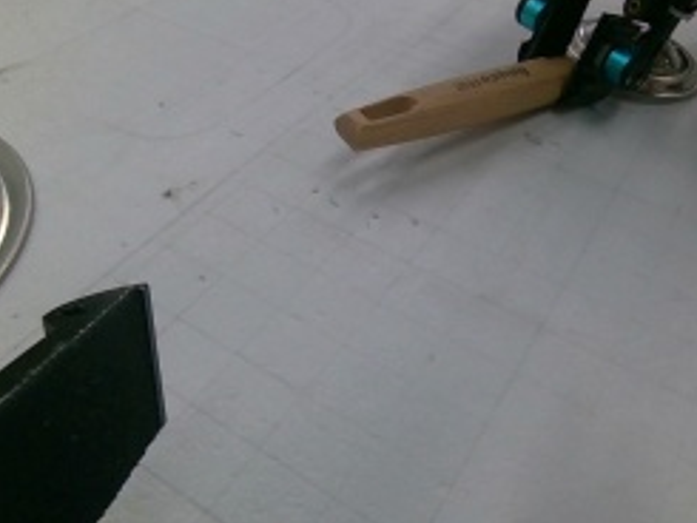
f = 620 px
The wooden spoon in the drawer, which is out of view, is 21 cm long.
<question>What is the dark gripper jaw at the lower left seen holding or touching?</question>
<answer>Nothing visible</answer>
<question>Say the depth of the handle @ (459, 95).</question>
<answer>24.1cm</answer>
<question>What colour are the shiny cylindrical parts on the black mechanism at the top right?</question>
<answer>The shiny cylindrical parts are teal blue.</answer>
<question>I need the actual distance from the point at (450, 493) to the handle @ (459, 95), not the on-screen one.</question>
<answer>15.2cm</answer>
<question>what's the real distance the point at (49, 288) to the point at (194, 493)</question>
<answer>8.6cm</answer>
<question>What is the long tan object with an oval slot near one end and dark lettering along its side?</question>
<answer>A wooden handle</answer>
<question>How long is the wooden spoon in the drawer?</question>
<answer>21 cm</answer>
